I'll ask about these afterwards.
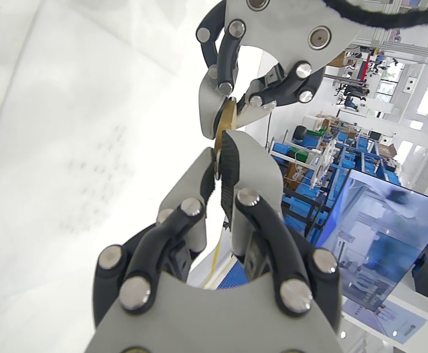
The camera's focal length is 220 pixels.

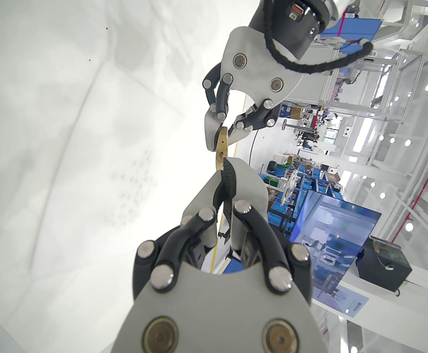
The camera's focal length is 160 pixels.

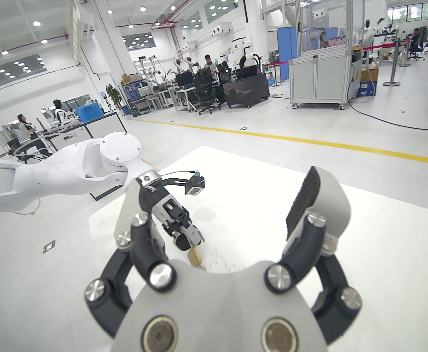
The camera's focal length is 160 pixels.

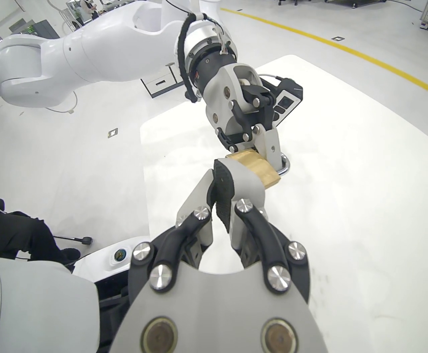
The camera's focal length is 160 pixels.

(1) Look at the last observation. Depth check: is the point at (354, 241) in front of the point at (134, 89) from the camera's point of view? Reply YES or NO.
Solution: YES
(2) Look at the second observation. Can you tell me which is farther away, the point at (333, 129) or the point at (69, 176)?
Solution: point at (333, 129)
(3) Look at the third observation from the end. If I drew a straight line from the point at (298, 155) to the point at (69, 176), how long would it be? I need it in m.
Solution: 7.387
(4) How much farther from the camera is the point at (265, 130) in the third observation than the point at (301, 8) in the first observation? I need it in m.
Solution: 2.414
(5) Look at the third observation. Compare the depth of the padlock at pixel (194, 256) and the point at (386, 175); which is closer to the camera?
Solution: padlock at pixel (194, 256)
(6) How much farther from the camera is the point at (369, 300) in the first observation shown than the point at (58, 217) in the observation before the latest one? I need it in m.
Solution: 0.464
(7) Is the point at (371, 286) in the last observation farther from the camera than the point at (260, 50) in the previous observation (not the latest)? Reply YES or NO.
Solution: NO
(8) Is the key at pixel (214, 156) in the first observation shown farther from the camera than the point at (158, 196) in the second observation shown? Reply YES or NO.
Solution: NO
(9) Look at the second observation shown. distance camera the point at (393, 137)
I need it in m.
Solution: 4.830
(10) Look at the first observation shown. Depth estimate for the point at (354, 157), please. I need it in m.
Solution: 4.831
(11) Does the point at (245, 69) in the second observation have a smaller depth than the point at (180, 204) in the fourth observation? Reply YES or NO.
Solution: YES
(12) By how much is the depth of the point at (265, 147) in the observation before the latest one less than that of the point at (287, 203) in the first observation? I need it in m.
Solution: 0.792
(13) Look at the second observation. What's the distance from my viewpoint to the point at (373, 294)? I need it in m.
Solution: 2.457
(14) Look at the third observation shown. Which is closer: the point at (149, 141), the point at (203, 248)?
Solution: point at (203, 248)
